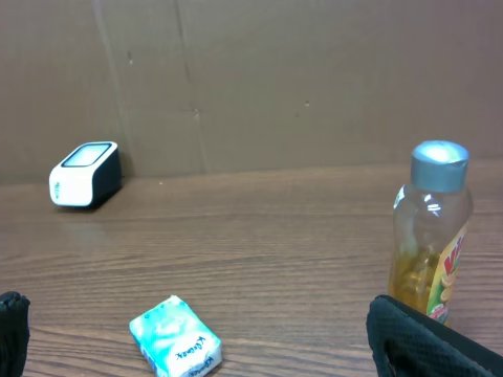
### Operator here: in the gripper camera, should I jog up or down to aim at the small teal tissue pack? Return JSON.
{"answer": "down"}

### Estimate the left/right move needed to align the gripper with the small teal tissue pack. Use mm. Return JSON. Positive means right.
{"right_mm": -26}

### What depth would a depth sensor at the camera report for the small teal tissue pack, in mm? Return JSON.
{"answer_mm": 280}

